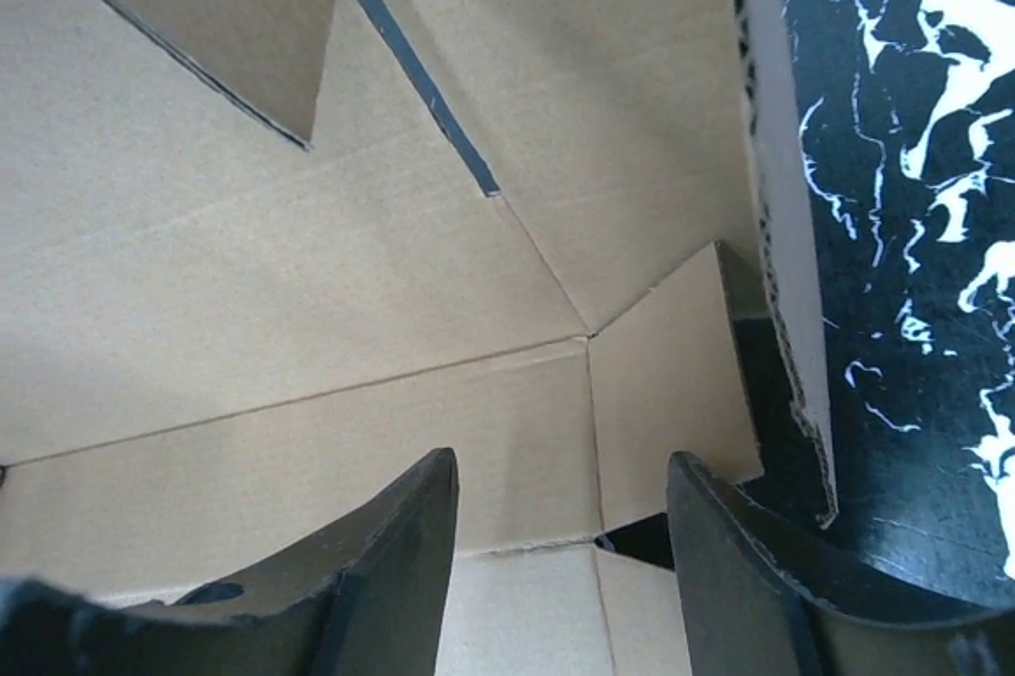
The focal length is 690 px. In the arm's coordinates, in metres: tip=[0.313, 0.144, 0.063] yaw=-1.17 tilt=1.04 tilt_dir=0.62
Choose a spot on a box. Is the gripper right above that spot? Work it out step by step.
Box: pixel (338, 227)
Going straight down, the gripper lands at: (612, 469)
Gap right in the image ≈ -0.048 m
Gap up in the image ≈ 0.055 m
Image right, in the arm's axes = (cos(yaw), sin(yaw)) = (cos(-1.17), sin(-1.17)) = (0.390, -0.921)
Image up, in the arm's axes = (-sin(yaw), cos(yaw)) = (0.921, 0.390)
Move = gap right × image right + gap up × image up = -0.048 × (0.390, -0.921) + 0.055 × (0.921, 0.390) = (0.032, 0.066) m
Goal = tip + move = (0.313, 0.144) + (0.032, 0.066) = (0.345, 0.210) m
Distance to move = √(0.032² + 0.066²) = 0.073 m
Lined up (within 0.02 m)? 0.073 ≥ 0.02, so no
